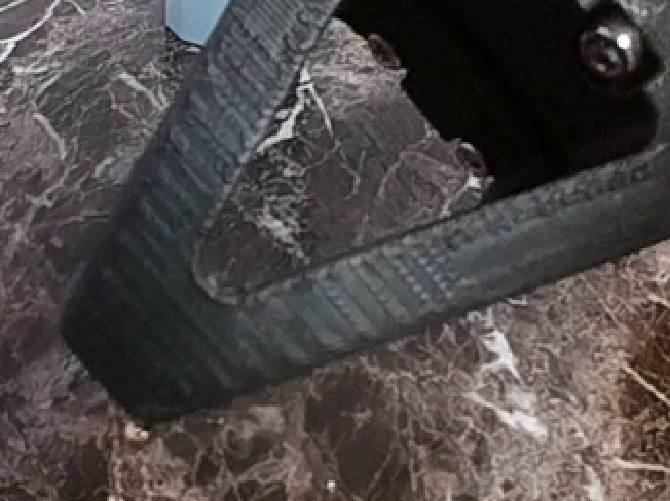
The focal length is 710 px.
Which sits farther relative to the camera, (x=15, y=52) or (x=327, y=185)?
(x=15, y=52)

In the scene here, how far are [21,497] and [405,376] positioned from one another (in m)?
0.118

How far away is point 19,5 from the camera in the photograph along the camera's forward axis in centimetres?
39.0

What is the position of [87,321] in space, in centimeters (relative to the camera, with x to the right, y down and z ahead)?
(-2.4, 0.7, 6.6)

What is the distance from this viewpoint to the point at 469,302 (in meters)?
0.071

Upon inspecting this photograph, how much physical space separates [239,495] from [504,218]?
5.18 inches

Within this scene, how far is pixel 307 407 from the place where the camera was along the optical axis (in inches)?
7.86

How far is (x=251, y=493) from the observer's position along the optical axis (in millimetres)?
176

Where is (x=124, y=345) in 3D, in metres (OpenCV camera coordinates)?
(-0.021, 0.009, 0.066)

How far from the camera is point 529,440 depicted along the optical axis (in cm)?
20.3

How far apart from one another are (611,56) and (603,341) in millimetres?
192

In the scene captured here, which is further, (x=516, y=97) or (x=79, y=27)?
(x=79, y=27)

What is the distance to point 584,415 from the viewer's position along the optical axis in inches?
8.40

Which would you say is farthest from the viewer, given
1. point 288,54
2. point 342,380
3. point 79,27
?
point 79,27

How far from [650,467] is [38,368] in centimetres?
19.2

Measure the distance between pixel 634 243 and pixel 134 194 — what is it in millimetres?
51

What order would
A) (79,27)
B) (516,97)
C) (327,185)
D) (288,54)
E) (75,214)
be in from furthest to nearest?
(79,27)
(327,185)
(75,214)
(516,97)
(288,54)

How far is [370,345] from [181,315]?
0.062 ft

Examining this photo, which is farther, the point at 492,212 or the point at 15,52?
the point at 15,52

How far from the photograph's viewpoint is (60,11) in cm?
38.7

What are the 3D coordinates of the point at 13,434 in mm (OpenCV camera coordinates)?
(-88, 50, 176)

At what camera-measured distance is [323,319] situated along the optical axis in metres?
0.069

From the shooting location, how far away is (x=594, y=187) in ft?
0.226
